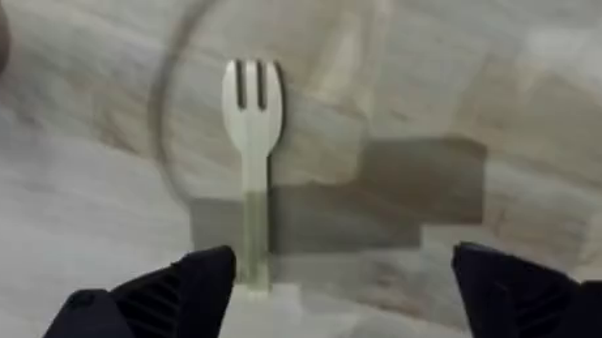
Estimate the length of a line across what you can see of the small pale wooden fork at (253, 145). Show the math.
Physical size ≈ 11.2 cm
Edges: (253, 60), (253, 291)
Apparent size = 291 − 60 = 231 px
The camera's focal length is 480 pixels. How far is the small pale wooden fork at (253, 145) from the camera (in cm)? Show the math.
Depth = focal length × physical size ÷ apparent size = 480 × 11.2 ÷ 231 = 23.3 cm
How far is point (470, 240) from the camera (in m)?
0.238
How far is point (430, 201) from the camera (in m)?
0.228
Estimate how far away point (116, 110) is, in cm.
20.6
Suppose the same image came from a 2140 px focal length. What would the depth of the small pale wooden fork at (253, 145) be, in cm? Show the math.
Depth = focal length × physical size ÷ apparent size = 2140 × 11.2 ÷ 231 = 103.8 cm
